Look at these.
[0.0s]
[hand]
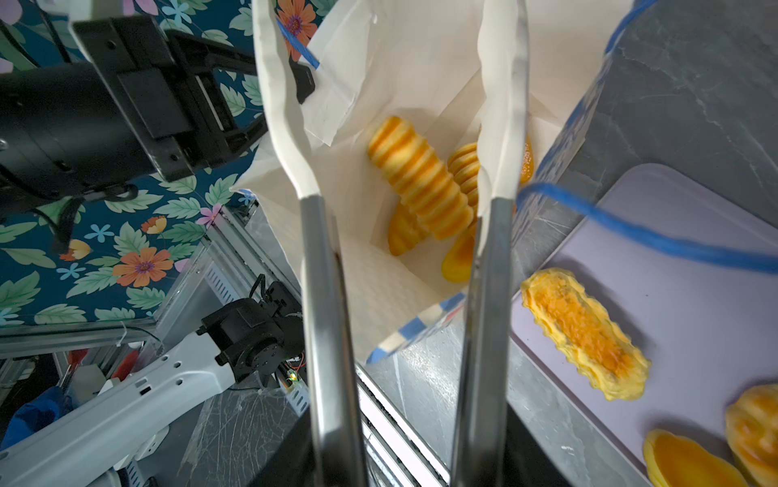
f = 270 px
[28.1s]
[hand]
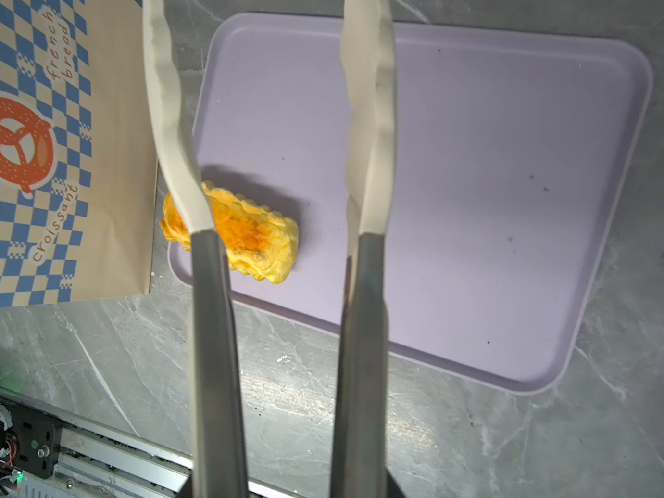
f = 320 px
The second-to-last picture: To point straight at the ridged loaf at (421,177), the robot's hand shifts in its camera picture up.
